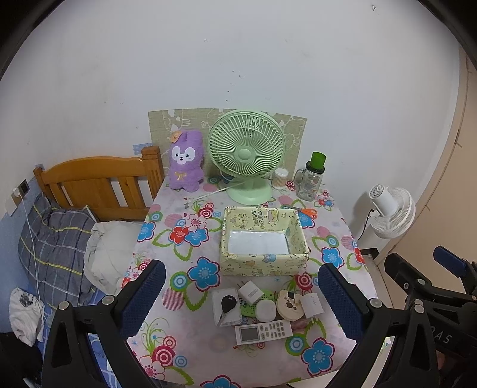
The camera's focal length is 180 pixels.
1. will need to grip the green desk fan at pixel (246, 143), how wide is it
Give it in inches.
8.2 in
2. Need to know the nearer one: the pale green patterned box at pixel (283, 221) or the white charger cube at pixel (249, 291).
the white charger cube
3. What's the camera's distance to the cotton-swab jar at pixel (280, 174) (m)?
0.682 m
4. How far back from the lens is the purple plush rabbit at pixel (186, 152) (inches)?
23.7 in
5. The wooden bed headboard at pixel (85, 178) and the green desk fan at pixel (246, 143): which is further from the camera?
the wooden bed headboard
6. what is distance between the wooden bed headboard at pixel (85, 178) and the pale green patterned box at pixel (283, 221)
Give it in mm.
930 mm
